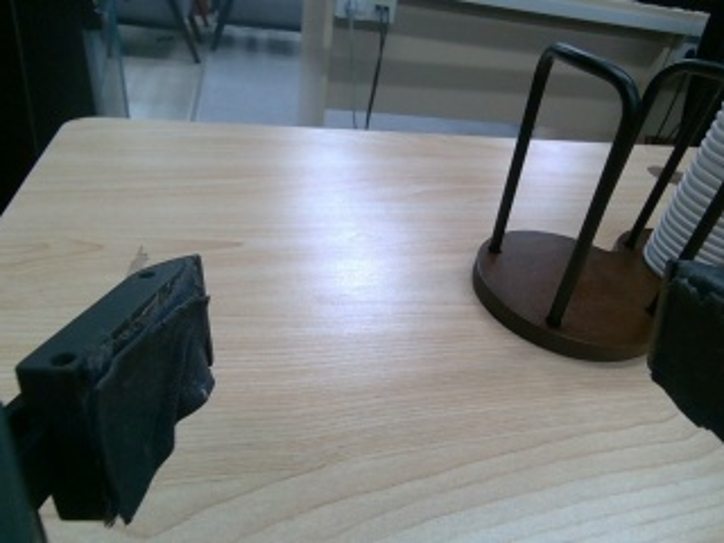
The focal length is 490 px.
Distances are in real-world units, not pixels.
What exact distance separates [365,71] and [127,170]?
1.276 metres

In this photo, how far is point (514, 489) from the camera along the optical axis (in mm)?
175

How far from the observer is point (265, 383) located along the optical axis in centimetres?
20.2

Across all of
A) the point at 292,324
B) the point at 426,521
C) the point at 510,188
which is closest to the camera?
the point at 426,521

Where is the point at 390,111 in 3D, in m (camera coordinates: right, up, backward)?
(0.093, 0.514, -1.580)

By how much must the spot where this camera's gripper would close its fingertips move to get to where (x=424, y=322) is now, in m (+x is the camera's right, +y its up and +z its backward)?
(0.018, -0.018, -0.133)

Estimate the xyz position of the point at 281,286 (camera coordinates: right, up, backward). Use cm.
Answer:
(-4.1, -0.8, -25.5)

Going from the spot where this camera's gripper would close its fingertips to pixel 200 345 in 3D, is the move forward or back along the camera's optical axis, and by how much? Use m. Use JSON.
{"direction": "back", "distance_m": 0.024}

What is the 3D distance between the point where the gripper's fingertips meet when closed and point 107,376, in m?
0.068

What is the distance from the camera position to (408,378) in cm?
21.3

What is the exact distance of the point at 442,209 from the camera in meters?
0.351

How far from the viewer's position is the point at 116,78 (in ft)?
5.224

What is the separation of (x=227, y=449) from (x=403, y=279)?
135 mm

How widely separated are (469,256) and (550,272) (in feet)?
0.163

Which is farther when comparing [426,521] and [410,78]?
[410,78]

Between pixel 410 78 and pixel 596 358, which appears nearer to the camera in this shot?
pixel 596 358

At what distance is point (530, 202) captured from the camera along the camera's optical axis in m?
0.382

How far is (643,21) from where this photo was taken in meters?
1.467

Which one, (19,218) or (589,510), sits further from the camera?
(19,218)

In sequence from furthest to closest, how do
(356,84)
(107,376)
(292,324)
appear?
1. (356,84)
2. (292,324)
3. (107,376)

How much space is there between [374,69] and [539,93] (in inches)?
53.11

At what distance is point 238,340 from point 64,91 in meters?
1.221

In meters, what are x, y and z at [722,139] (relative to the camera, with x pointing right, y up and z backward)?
(0.190, 0.070, -0.249)

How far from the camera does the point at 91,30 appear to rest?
120.6cm

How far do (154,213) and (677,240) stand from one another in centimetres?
30.7

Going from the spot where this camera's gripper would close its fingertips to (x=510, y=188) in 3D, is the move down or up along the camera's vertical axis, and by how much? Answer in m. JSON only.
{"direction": "up", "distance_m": 0.053}

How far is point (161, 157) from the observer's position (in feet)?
1.178
